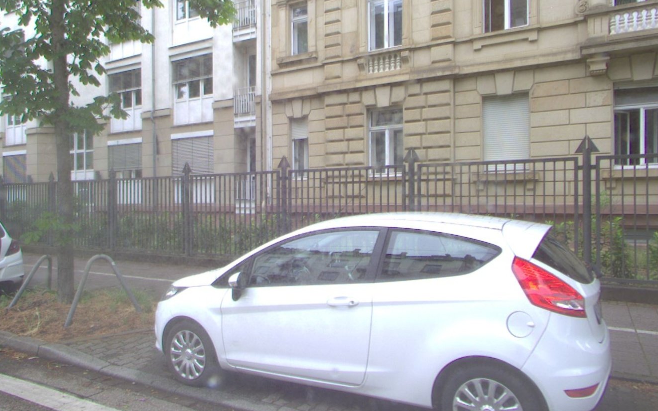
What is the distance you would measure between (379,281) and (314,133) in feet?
37.3

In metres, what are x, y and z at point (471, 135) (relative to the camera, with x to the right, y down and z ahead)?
(3.85, -1.84, 13.70)

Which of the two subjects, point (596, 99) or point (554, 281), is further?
point (596, 99)

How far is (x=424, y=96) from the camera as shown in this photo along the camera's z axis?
14.1m

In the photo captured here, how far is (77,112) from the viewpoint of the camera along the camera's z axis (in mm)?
6231

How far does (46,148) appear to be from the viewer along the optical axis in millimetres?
22796

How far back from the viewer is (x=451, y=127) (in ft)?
45.3

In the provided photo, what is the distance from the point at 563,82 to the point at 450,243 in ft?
36.1

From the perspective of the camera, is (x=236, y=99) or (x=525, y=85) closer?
(x=525, y=85)

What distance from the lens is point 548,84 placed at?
42.3 ft

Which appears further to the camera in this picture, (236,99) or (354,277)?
(236,99)

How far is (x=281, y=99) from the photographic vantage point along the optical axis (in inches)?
642

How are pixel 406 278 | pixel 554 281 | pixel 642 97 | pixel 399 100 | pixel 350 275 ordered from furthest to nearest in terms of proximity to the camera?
pixel 399 100, pixel 642 97, pixel 350 275, pixel 406 278, pixel 554 281

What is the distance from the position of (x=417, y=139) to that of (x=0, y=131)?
22.2 meters

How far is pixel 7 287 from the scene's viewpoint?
815 cm

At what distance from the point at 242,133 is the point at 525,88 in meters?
9.44

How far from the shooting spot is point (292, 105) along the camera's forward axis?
16264 mm

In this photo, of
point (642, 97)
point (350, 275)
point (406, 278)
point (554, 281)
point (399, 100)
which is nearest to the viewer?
point (554, 281)

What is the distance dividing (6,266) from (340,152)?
9.81 m

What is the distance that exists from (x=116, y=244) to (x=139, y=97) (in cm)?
1291

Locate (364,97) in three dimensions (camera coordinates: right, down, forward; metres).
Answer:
(1.06, -3.15, 14.92)

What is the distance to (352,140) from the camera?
15105 millimetres

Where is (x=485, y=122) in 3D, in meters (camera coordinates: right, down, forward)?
(4.23, -2.17, 13.76)
